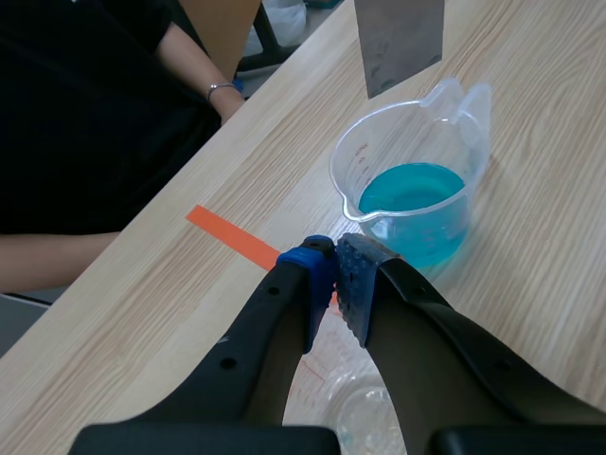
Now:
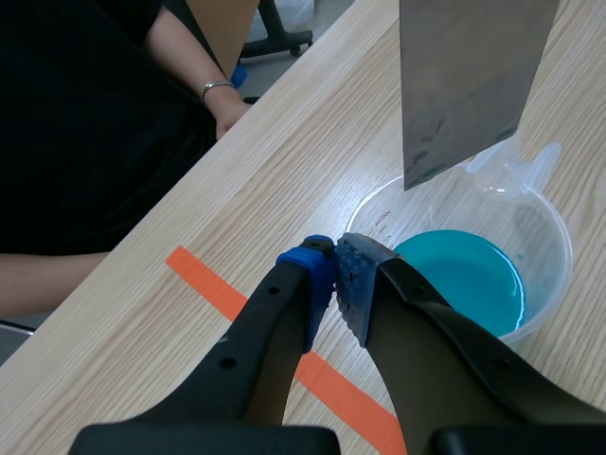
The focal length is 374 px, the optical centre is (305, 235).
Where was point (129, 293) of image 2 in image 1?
[155, 244]
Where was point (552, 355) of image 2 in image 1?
[497, 251]
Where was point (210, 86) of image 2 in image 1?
[215, 87]
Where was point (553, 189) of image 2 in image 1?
[501, 133]
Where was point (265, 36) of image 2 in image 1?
[260, 50]
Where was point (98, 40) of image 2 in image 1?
[118, 45]
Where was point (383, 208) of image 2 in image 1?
[360, 140]
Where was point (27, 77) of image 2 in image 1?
[61, 75]
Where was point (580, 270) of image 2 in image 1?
[520, 191]
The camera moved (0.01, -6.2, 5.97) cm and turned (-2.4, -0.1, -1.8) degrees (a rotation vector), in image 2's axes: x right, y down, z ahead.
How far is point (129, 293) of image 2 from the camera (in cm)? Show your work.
Match in image 1: (155, 244)
Lens distortion: small
Without the rotation = (155, 244) rotated by (2.4, 0.1, 1.8) degrees = (156, 224)
Parallax in y = 224 - 293 = -69 px
Pixels from centre = 224 - 235 = -11 px
Depth = (focal length * move down - pixels from centre * move ahead) / parallax = (374 * (-6.2) - (-11) * 5.97) / (-69) = (-2318.8 - (-65.67)) / (-69) = -2253.13 / (-69) = 32.7 cm
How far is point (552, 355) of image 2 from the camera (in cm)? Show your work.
Match in image 1: (497, 251)
Lens distortion: small
Without the rotation = (497, 251) rotated by (2.4, 0.1, 1.8) degrees = (497, 241)
Parallax in y = 241 - 355 = -114 px
Pixels from centre = 241 - 235 = 6 px
Depth = (focal length * move down - pixels from centre * move ahead) / parallax = (374 * (-6.2) - 6 * 5.97) / (-114) = (-2318.8 - 35.82) / (-114) = -2354.62 / (-114) = 20.7 cm
